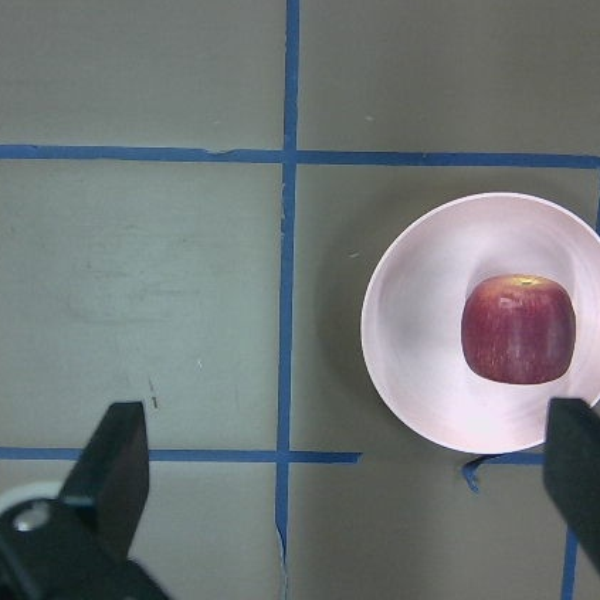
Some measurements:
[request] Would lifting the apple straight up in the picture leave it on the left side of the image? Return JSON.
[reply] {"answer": "no"}
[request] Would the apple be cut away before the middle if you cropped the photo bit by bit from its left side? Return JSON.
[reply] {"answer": "no"}
